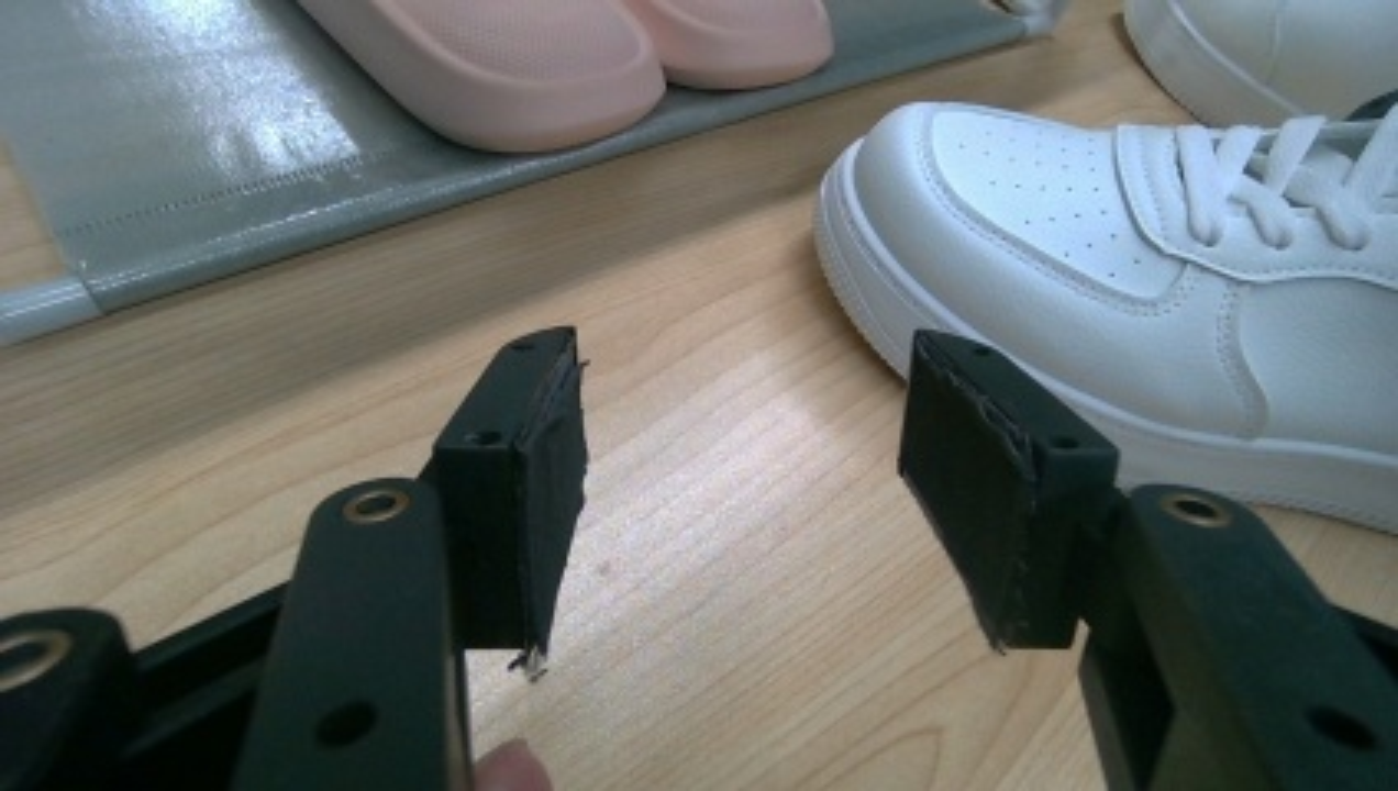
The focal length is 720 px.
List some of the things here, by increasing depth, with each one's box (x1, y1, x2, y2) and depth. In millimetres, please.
- white sneaker: [814, 105, 1398, 531]; 185 mm
- gray plastic mat: [0, 0, 1065, 343]; 207 mm
- pink slipper: [300, 0, 663, 152]; 210 mm
- white sneaker: [1124, 0, 1398, 125]; 359 mm

